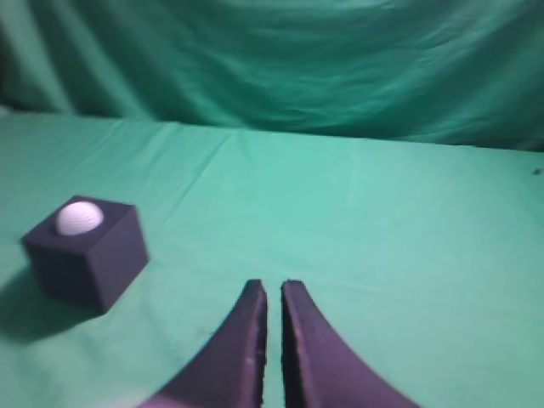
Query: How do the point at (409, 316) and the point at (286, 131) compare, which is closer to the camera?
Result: point at (409, 316)
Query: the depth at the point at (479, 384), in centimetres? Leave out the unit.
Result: 34.7
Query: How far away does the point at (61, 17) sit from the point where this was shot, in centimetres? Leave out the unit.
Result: 79.6
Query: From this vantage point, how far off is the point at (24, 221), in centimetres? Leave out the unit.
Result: 57.7
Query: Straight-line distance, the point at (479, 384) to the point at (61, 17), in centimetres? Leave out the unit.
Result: 87.5
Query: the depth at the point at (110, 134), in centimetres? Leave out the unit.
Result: 80.3
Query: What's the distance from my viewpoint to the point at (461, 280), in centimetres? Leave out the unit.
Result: 44.5
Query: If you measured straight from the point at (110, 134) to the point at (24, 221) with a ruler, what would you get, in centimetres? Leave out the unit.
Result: 27.2
